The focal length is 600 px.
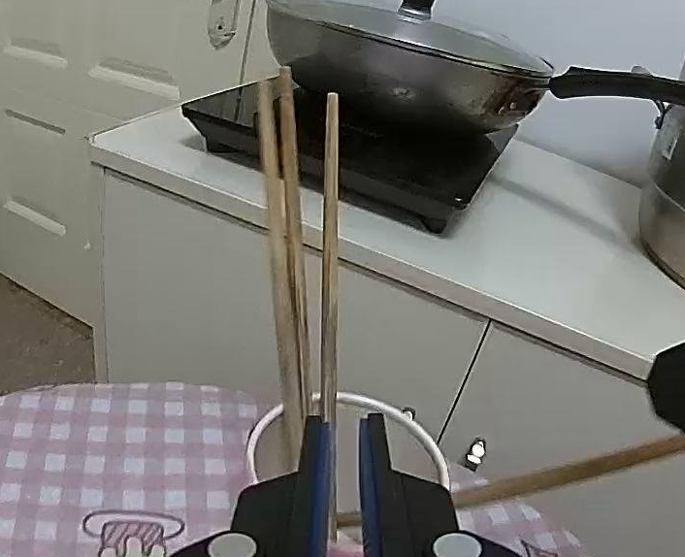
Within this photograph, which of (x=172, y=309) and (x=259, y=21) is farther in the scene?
(x=259, y=21)

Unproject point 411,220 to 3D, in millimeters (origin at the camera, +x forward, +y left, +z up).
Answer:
(515, -60, 50)

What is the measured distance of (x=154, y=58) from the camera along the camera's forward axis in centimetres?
104.1

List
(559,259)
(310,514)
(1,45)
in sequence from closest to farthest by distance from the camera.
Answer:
(310,514), (559,259), (1,45)

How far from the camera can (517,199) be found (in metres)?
0.63

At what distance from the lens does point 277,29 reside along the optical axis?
55.6cm

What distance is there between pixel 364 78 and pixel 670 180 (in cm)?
31.8

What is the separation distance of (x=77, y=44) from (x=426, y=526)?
1274 millimetres

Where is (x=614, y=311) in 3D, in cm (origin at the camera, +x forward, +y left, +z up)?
(45.8, -22.4, -2.7)

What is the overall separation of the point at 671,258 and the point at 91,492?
0.55m

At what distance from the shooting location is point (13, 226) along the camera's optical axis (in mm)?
1420

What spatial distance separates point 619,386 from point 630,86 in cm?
24.9

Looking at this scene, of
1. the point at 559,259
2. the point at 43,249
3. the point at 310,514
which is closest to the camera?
the point at 310,514

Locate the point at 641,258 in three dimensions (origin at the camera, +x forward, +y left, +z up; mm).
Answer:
(573, -313, 21)

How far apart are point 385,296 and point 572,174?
0.43 m

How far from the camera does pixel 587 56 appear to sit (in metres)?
0.76

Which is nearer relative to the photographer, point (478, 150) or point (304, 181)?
point (304, 181)

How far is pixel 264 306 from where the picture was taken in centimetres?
51.9

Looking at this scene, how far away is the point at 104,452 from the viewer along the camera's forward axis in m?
0.32

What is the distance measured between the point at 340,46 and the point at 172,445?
1.199 feet

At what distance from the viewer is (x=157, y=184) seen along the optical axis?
514mm

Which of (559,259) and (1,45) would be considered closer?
(559,259)

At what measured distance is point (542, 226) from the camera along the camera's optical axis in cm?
57.7
